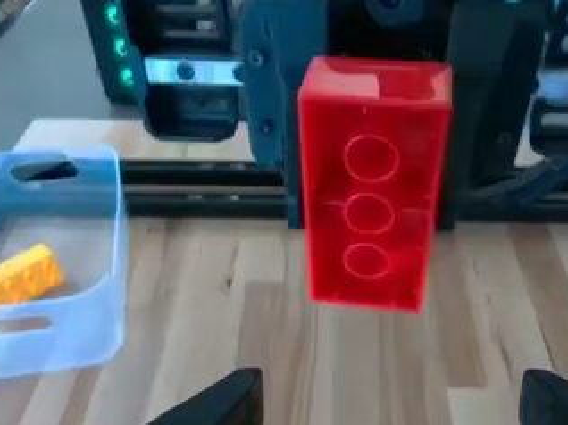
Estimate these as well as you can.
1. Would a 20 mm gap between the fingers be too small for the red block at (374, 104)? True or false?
True
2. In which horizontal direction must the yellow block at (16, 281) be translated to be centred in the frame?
Right
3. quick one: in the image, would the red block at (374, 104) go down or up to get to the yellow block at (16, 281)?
Down
